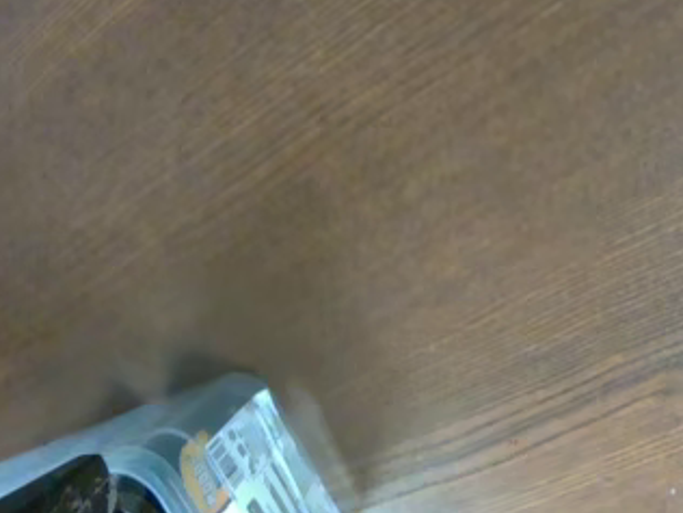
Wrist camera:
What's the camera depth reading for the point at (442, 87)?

Along the camera's viewing axis, the point at (442, 87) is 0.293m out.

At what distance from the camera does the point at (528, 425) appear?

Judging by eye, the point at (528, 425) is 0.325m from the camera.

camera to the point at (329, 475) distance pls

Relative to the camera, the point at (329, 475) sits at a depth of 0.377m.

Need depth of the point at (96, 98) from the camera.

From the lens, the point at (96, 98) is about 0.359m away.

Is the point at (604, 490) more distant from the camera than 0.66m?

No.

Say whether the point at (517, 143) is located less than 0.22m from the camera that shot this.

No.

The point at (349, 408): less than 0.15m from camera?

No.

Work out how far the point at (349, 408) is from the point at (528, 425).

The point at (528, 425) lies at a distance from the point at (349, 408) of about 0.090m.

